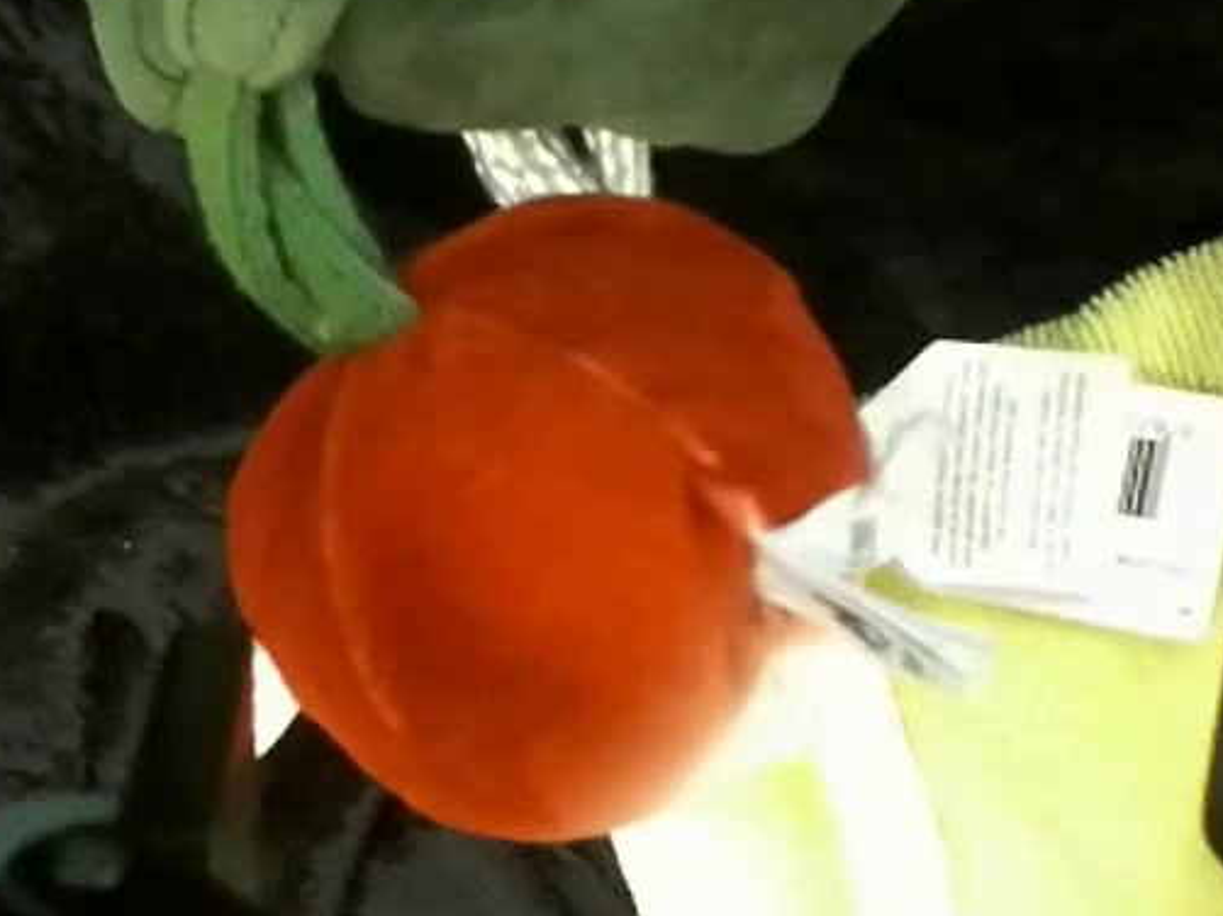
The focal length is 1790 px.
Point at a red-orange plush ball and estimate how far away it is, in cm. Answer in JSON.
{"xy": [522, 471], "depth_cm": 18.7}
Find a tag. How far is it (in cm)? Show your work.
Location: (997, 415)
Endpoints: (983, 594), (1005, 346)
Apparent size = sqrt((1005 - 983)**2 + (594 - 346)**2) = 249 px
Physical size ~ 3.4 cm
Distance = focal length * physical size / apparent size = 1790 * 3.4 / 249 = 24.4 cm
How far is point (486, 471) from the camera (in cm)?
18.9
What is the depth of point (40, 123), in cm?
28.9
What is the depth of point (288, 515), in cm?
20.4
